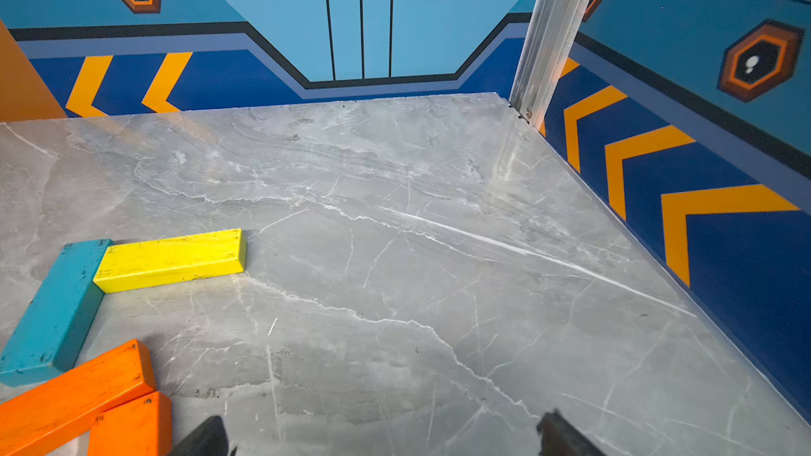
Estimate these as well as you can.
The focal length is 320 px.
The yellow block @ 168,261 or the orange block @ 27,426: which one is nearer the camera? the orange block
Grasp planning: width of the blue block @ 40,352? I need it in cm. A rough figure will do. 4cm
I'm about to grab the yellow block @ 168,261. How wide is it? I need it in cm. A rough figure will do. 3cm
